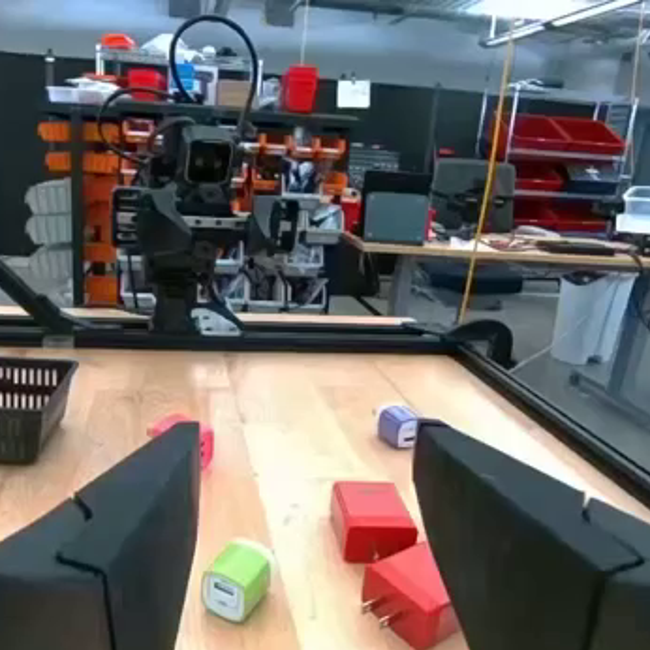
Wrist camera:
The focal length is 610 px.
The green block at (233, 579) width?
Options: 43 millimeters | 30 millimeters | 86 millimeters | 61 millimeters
43 millimeters
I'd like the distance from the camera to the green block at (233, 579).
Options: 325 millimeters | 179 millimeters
325 millimeters
